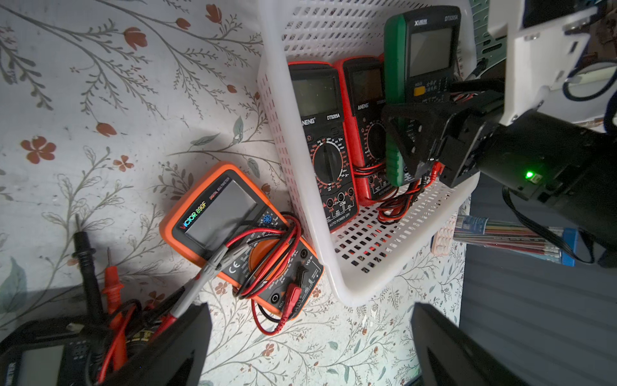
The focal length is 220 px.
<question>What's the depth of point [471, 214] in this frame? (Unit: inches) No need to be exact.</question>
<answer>27</answer>
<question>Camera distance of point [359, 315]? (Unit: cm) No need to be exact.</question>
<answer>36</answer>
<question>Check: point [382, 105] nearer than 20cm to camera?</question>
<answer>no</answer>
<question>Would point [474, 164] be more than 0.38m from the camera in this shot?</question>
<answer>no</answer>
